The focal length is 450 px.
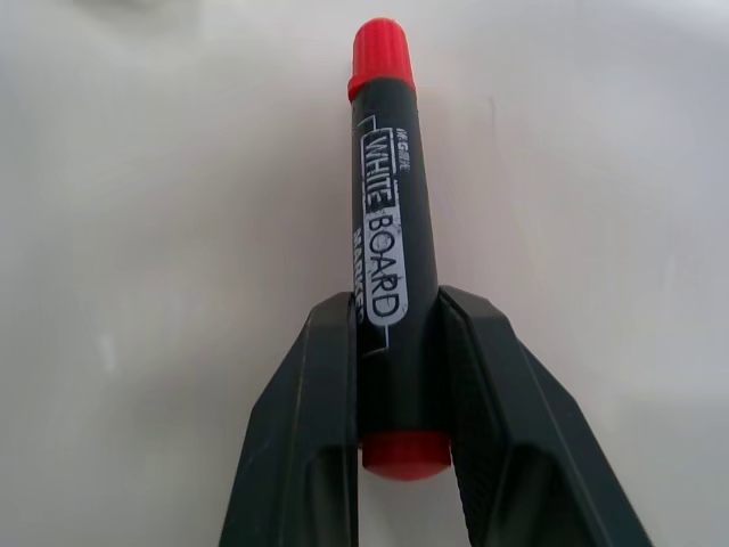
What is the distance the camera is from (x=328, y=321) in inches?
2.97

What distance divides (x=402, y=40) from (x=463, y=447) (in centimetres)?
10.5

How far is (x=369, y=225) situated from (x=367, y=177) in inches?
0.50

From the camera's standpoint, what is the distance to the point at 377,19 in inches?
4.89

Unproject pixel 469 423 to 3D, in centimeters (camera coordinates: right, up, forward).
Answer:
(1.6, -2.2, 6.5)

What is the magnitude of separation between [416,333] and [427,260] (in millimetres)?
16

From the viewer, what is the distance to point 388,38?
0.119 meters

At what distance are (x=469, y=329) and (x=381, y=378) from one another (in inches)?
0.69

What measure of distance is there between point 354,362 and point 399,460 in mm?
19

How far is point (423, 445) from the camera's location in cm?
7.3

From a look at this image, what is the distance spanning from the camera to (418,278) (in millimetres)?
85

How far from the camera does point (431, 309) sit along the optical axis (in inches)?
3.23

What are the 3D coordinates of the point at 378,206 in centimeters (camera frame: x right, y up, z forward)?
(0.4, 1.4, 9.3)

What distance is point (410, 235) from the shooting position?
0.089m

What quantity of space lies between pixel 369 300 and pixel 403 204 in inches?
0.87

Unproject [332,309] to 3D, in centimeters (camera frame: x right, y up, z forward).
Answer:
(-0.5, -0.7, 8.1)

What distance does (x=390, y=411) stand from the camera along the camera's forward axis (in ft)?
0.243

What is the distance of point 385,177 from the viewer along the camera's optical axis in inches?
3.78
